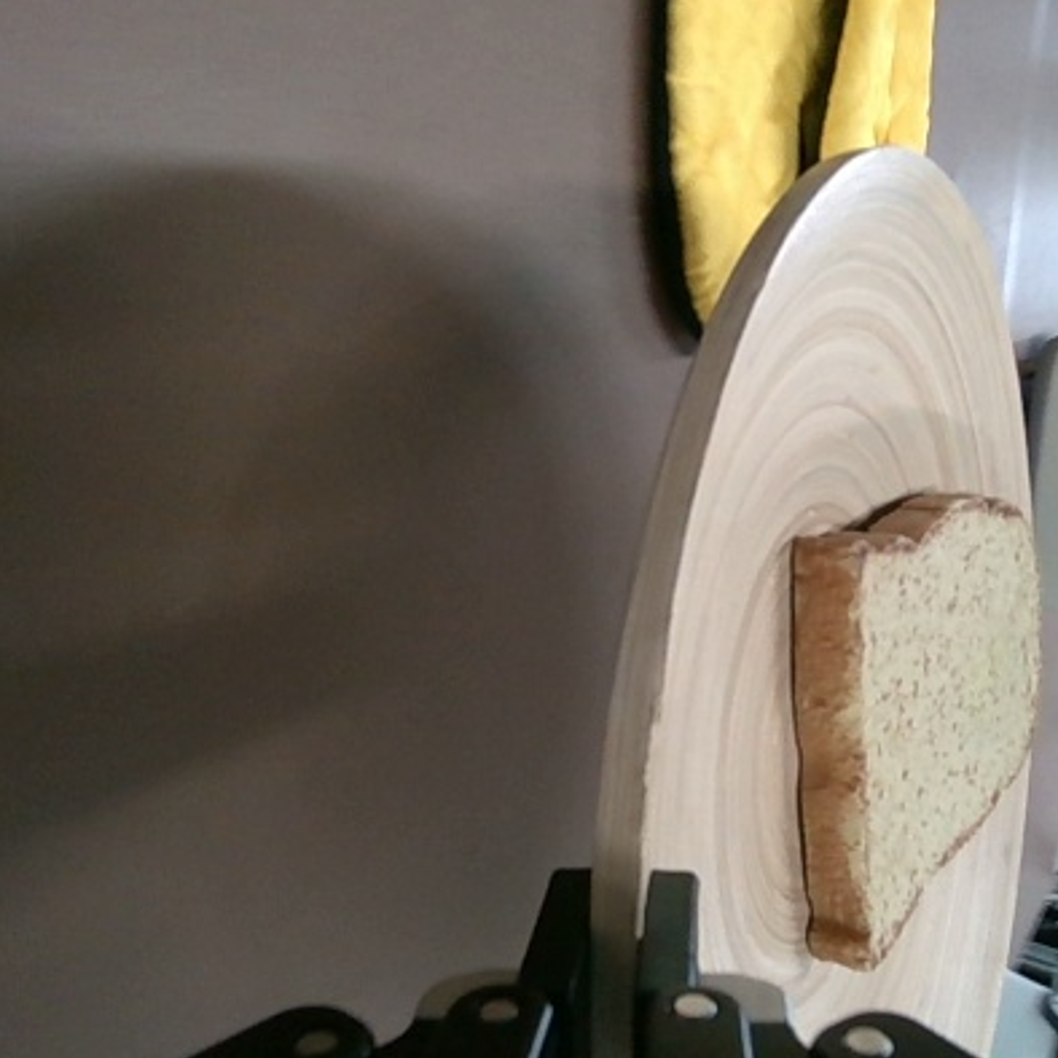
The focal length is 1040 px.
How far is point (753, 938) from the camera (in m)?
0.22
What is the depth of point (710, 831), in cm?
19.6
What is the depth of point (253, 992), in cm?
27.1
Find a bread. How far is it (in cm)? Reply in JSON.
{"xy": [911, 608], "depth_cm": 25.7}
